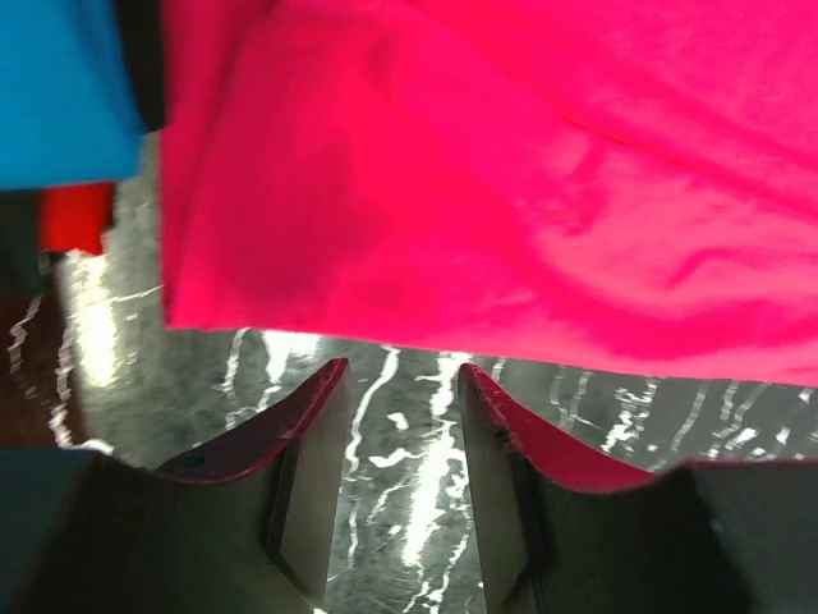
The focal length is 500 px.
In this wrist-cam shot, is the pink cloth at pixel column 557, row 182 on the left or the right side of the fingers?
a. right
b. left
a

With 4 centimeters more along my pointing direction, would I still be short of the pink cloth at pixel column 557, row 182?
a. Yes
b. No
a

